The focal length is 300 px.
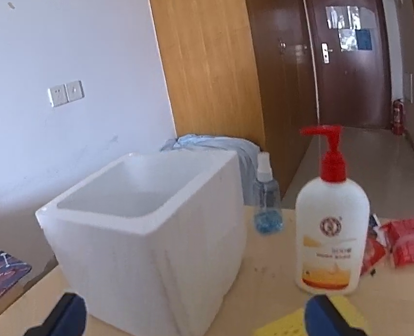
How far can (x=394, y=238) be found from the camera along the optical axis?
0.346m

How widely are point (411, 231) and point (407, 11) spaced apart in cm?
316.1

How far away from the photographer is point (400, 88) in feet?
10.288

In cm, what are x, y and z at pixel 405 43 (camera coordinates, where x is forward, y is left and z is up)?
(263.1, -225.7, 153.5)

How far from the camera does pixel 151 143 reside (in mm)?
1679

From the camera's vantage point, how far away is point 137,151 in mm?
1588

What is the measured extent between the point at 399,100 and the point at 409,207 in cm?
214.3

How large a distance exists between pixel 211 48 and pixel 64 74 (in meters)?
0.811

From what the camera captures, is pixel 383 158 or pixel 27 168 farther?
pixel 383 158

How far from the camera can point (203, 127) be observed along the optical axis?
180.9 cm

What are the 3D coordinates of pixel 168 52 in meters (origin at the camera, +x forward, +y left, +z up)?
(1.703, 0.227, 0.707)

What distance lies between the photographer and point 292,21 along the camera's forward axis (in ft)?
8.121

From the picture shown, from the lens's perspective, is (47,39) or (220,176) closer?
(220,176)

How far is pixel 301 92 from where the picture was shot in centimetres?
273.6

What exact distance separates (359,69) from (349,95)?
394 mm

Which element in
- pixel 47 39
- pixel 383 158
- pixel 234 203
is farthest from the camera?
pixel 383 158

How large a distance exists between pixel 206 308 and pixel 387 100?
12.989 feet

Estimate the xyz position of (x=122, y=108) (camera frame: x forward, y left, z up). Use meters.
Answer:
(1.466, 0.430, 0.312)

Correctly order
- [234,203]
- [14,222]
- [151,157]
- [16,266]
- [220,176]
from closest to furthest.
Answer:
[220,176]
[234,203]
[151,157]
[16,266]
[14,222]

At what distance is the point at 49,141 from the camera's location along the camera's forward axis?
3.589ft

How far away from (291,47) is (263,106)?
3.702ft

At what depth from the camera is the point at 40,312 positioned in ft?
1.123

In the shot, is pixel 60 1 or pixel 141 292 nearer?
pixel 141 292
